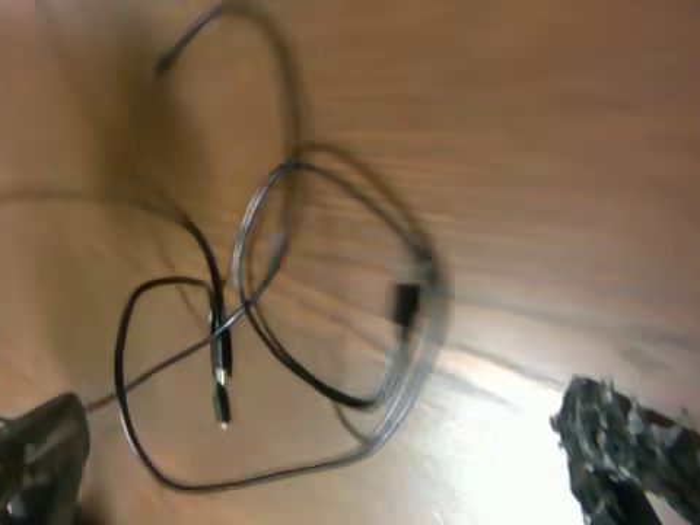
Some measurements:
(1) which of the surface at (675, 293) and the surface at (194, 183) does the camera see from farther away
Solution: the surface at (194, 183)
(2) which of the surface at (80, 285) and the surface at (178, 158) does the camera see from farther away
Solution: the surface at (80, 285)
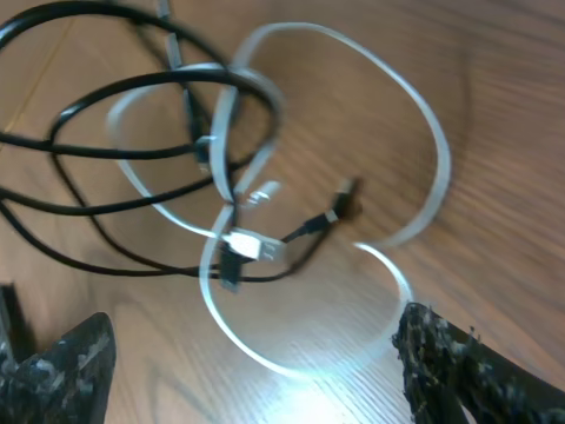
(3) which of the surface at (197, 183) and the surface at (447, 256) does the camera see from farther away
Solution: the surface at (197, 183)
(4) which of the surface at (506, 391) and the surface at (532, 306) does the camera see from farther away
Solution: the surface at (532, 306)
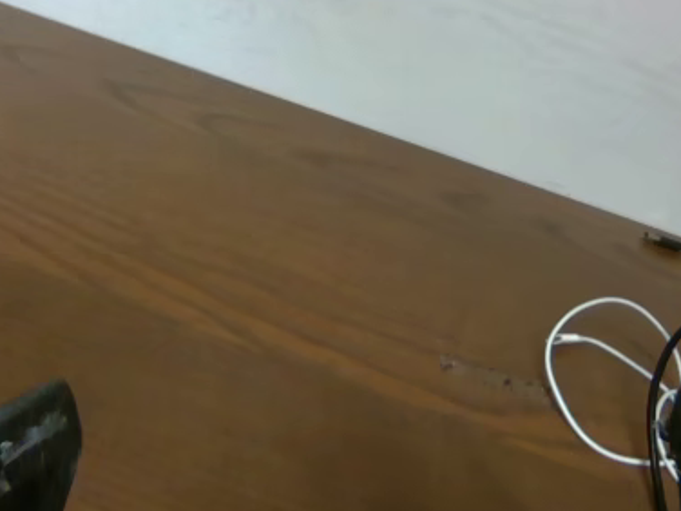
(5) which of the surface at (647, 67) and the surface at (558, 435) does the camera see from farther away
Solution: the surface at (647, 67)
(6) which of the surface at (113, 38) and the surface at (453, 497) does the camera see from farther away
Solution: the surface at (113, 38)
